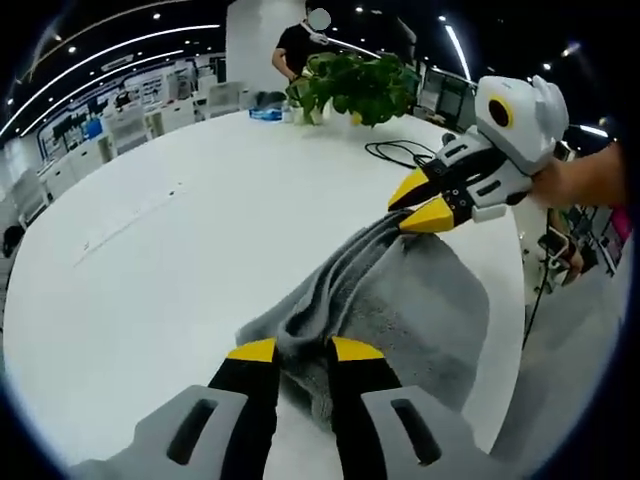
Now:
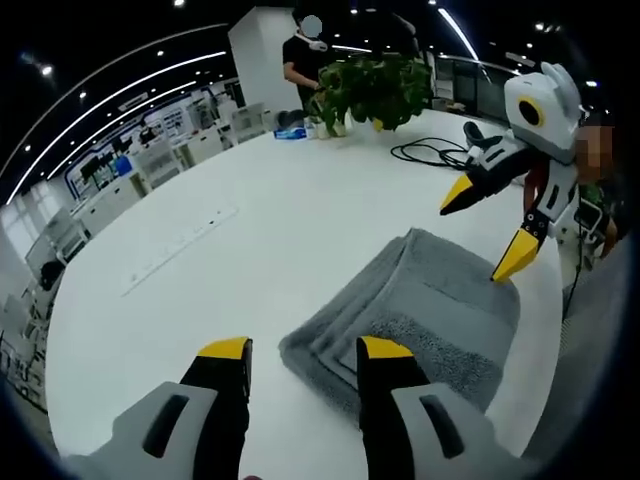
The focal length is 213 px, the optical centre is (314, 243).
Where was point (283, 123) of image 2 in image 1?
[261, 103]
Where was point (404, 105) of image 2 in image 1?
[387, 105]
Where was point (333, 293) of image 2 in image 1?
[291, 281]
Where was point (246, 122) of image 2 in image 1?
[223, 98]
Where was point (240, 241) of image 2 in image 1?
[198, 216]
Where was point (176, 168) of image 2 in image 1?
[145, 136]
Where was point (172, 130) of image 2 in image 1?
[148, 97]
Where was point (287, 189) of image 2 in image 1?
[253, 168]
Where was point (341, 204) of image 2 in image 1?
[307, 190]
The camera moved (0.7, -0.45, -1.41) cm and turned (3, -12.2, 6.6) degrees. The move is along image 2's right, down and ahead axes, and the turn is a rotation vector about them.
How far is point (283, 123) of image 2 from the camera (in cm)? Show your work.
Same point in image 1: (261, 103)
Lens distortion: too large to triangulate
Estimated depth ≈ 77.8 cm
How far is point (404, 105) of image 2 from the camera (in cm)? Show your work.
Same point in image 1: (387, 105)
Lens distortion: too large to triangulate
Estimated depth ≈ 44.1 cm
